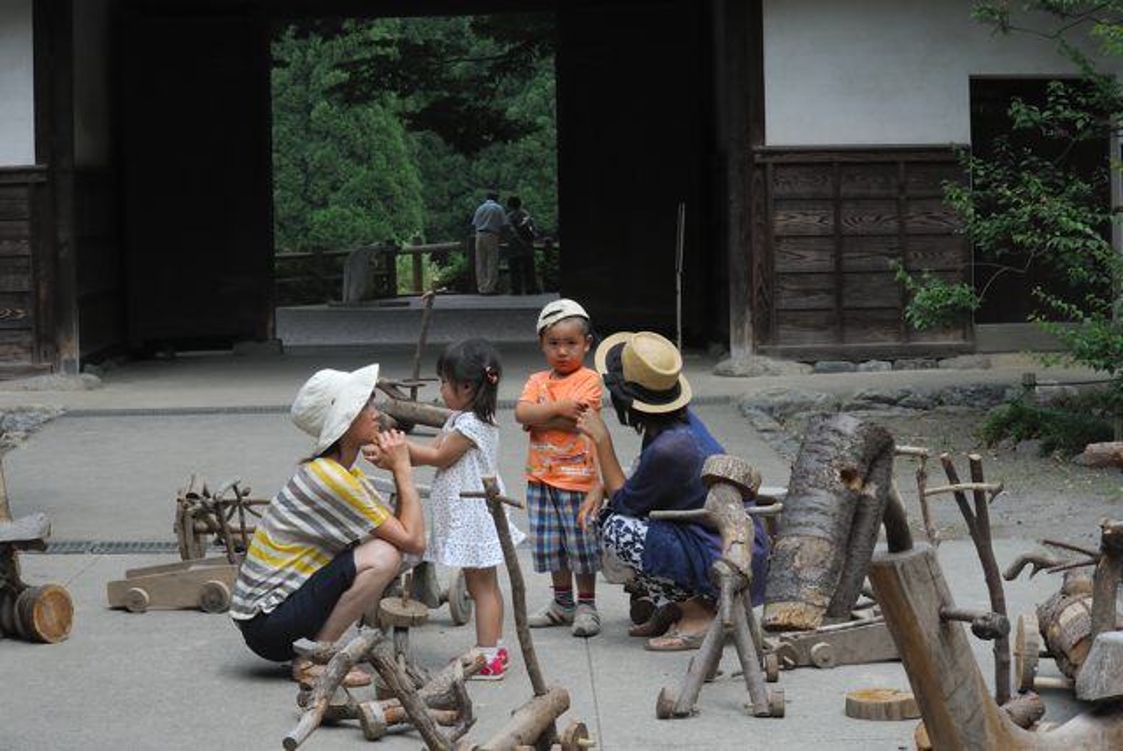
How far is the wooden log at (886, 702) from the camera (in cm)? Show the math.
Edges: (844, 704), (916, 704)
True span ≈ 21.3 cm
Span in the image = 916 − 844 = 72 px
Focal length ≈ 1990 px
Distance from the camera = focal length × true span / span in the image = 1990 × 21.3 / 72 = 588.7 cm
